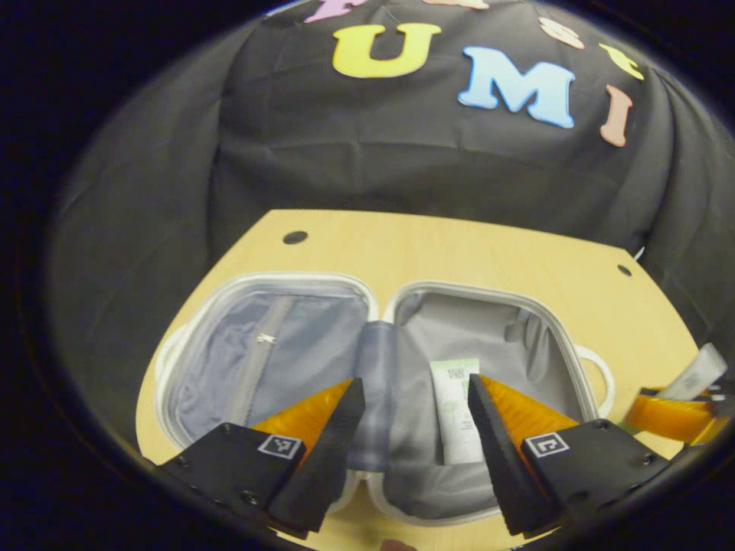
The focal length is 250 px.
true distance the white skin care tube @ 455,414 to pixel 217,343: 30 cm
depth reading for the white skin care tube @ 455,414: 19 cm
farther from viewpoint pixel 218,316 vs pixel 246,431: pixel 218,316
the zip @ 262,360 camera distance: 26 cm
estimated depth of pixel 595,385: 19 cm
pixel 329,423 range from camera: 9 cm
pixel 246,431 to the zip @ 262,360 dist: 22 cm
